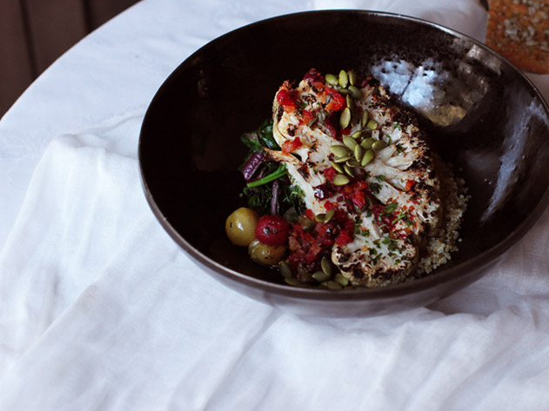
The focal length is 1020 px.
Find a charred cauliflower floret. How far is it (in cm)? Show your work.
Position in the image: (362, 177)
Edges: (308, 73), (412, 275)
Span in the image = sqrt((412 - 308)^2 + (275 - 73)^2) = 227 px
Actual span: about 12.4 cm
Distance from the camera = focal length * actual span / span in the image = 1020 * 12.4 / 227 = 55.7 cm
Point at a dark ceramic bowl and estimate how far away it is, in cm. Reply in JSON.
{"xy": [414, 73], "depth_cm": 63.5}
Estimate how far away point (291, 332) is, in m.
0.54
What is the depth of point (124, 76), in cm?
68.0
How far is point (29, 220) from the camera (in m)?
0.58
